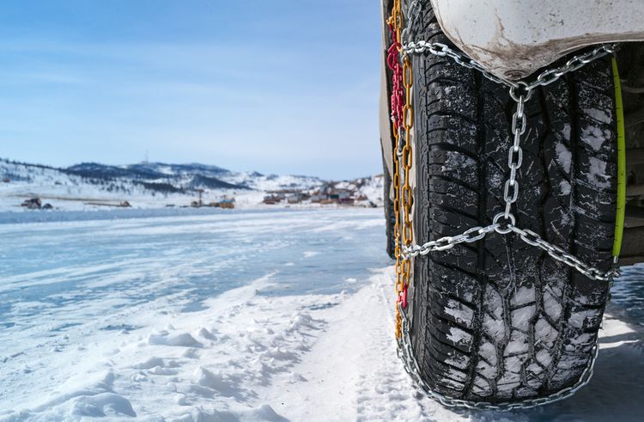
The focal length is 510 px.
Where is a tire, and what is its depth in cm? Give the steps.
Position in the image: (497, 276)
Opposite edges: (428, 4), (507, 400)
Size in pixels = √((507 - 428)² + (400 - 4)²) = 404 px
Real size ≈ 50.0 cm
Depth = focal length × real size / size in pixels = 510 × 50.0 / 404 = 63.1 cm
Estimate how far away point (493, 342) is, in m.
0.651
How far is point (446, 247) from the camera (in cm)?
63.3
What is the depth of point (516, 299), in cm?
63.7
